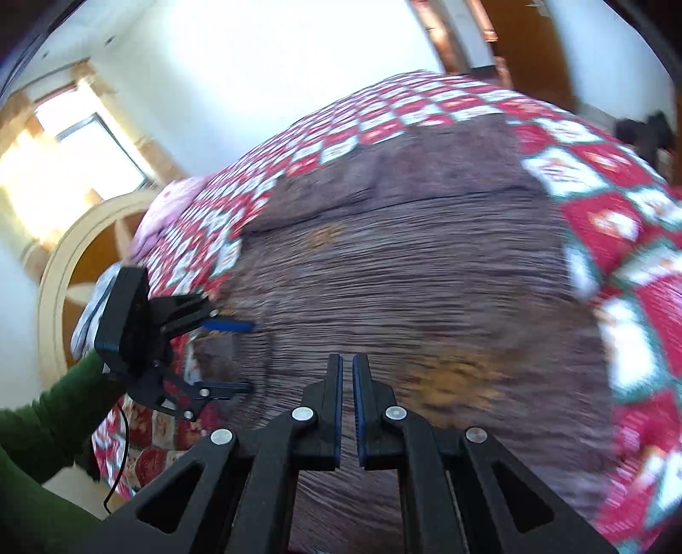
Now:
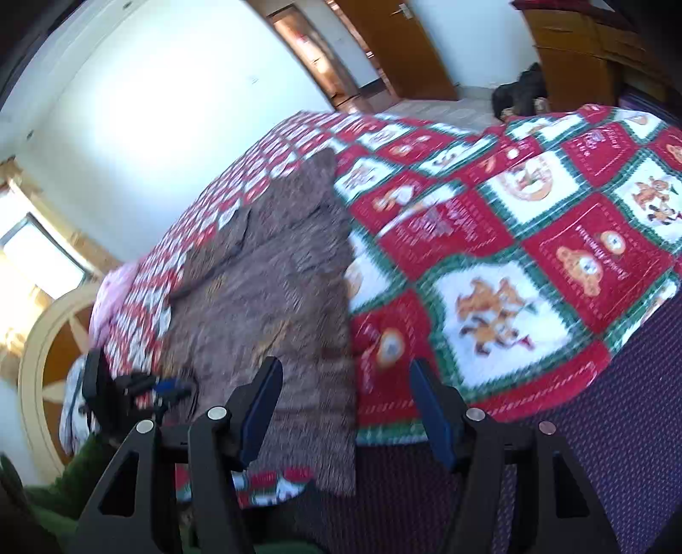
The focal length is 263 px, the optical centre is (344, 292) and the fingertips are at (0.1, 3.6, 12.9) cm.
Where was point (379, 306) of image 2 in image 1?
[643, 401]
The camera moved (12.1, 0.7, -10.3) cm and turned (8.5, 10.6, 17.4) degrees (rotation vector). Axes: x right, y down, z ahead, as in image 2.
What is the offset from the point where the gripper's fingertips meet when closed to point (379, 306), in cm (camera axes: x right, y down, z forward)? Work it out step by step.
Match in image 1: (643, 401)
Lens distortion: too large to triangulate
Depth ~ 18.3 cm
Right of the camera = (x - centre x) * depth / focal length = (379 - 344) * 18.3 / 263 = 2.4 cm
Down from the camera = (y - centre y) * depth / focal length = (306 - 292) * 18.3 / 263 = 1.0 cm
Offset = (right, down, depth) - fingertips = (2.4, 1.0, 18.3) - (0.1, 3.6, 12.9) = (2.3, -2.6, 5.4) cm
Is that point where the fingertips would close? no
